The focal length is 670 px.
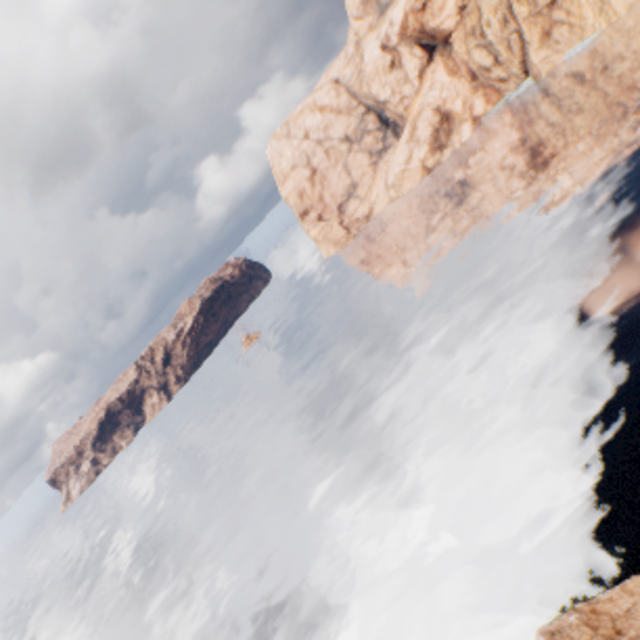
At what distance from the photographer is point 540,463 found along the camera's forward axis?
45005 mm

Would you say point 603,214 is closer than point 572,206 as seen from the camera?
Yes

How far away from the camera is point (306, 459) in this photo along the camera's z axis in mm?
75561

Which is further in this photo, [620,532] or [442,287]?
[442,287]

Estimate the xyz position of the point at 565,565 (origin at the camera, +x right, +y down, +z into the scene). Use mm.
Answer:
(12792, 13208, 36374)

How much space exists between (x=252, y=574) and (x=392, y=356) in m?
30.6

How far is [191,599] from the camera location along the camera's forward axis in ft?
225

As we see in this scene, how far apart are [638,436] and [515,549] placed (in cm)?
917

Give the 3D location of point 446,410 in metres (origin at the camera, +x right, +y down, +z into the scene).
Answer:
(10.52, 8.27, 60.07)

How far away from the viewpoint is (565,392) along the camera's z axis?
49.5 metres

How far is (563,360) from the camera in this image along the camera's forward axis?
53059 mm

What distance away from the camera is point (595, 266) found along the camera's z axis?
61215 mm

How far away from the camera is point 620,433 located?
138 feet

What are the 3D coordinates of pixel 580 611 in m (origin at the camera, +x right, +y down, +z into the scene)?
(11.75, 13.48, 31.14)

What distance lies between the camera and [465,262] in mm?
86600

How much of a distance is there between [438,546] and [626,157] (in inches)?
1823

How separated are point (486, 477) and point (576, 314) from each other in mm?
16307

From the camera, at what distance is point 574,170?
82.8 meters

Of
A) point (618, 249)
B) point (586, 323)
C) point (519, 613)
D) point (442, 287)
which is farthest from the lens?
point (442, 287)

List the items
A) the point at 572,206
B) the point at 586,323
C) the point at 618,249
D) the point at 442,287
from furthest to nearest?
1. the point at 442,287
2. the point at 572,206
3. the point at 618,249
4. the point at 586,323

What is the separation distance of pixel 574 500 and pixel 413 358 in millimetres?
35965

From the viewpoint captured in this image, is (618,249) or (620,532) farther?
(618,249)

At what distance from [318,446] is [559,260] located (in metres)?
29.7
